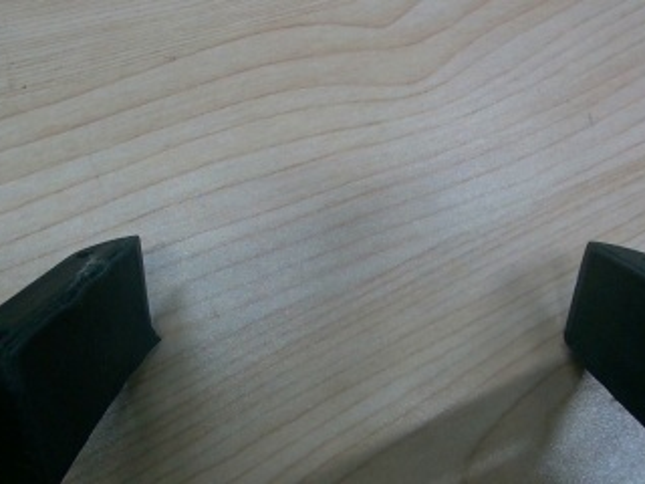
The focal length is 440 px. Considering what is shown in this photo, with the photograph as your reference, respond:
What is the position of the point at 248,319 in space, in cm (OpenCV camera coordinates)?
(-1.7, 1.7, 9.8)

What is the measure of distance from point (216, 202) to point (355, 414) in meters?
0.060

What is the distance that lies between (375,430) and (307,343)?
0.023 metres

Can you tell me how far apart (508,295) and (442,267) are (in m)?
0.016

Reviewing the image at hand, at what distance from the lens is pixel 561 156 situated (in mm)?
118

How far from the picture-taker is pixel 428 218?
109 millimetres

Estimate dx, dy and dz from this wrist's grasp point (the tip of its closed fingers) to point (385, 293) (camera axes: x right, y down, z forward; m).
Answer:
(0.007, 0.004, -0.013)

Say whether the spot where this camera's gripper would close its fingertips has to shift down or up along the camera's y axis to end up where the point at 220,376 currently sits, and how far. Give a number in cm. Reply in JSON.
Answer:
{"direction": "down", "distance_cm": 2.1}

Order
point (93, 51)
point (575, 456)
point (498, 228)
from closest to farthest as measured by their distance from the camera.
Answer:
point (575, 456)
point (498, 228)
point (93, 51)

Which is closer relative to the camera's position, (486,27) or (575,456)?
(575,456)

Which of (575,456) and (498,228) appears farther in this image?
(498,228)

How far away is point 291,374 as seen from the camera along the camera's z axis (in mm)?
93

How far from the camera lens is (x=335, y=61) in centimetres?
13.1

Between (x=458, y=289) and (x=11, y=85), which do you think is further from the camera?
(x=11, y=85)

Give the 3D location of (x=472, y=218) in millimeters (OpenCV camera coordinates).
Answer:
(37, -6, 109)

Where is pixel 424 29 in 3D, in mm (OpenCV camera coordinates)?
(32, -67, 138)

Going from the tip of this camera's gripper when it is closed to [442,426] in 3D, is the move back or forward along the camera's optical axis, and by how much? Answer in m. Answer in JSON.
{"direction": "back", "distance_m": 0.025}

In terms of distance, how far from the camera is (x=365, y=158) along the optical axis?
11.7 centimetres

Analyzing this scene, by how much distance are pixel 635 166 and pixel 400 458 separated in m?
0.097

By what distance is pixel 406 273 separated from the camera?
0.338ft

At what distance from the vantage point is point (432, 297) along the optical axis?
0.330 feet

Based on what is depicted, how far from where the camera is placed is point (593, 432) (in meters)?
0.089

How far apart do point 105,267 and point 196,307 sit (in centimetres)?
3.0

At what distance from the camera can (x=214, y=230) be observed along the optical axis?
10.7 cm

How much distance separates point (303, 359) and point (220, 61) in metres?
0.092

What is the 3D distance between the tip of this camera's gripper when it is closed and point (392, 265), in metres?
0.013

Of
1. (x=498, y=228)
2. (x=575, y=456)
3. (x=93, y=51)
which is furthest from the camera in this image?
(x=93, y=51)
